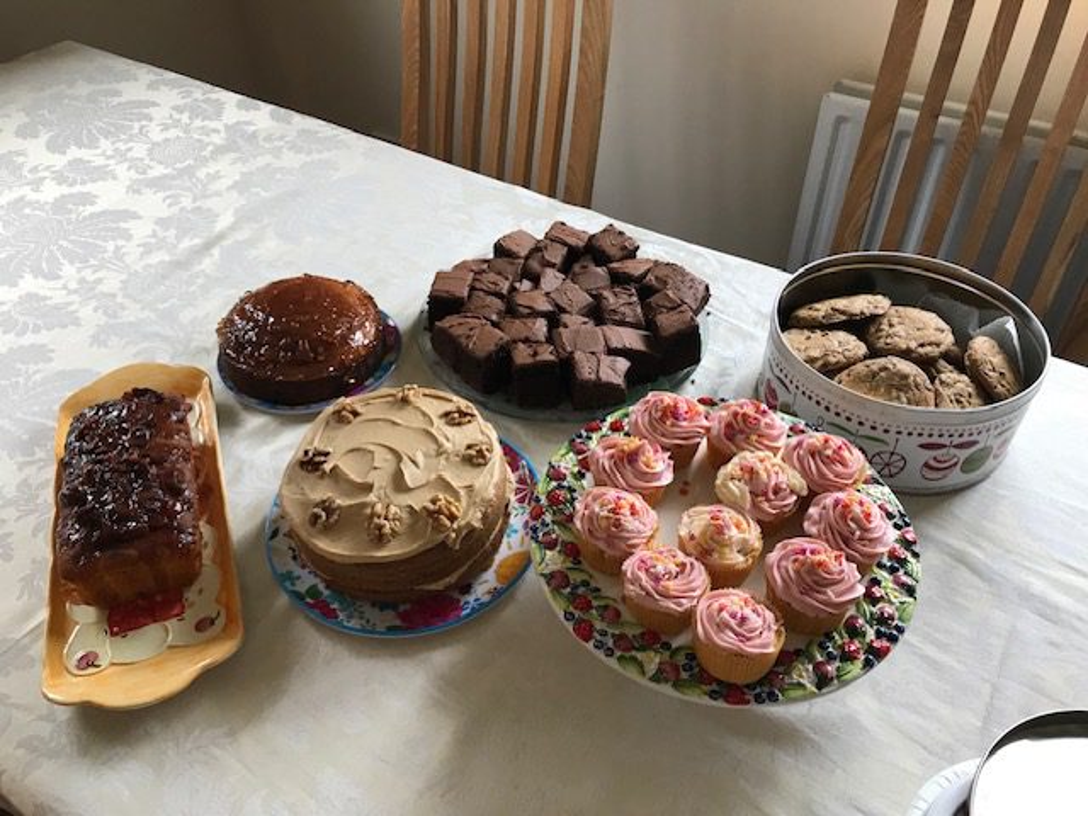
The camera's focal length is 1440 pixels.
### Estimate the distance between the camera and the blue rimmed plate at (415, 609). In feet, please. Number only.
3.9

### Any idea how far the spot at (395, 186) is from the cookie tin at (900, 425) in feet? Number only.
2.5

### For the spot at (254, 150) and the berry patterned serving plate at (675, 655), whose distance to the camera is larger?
spot at (254, 150)

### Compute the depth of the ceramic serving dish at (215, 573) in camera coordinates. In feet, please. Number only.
4.0

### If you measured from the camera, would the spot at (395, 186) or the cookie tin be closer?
cookie tin

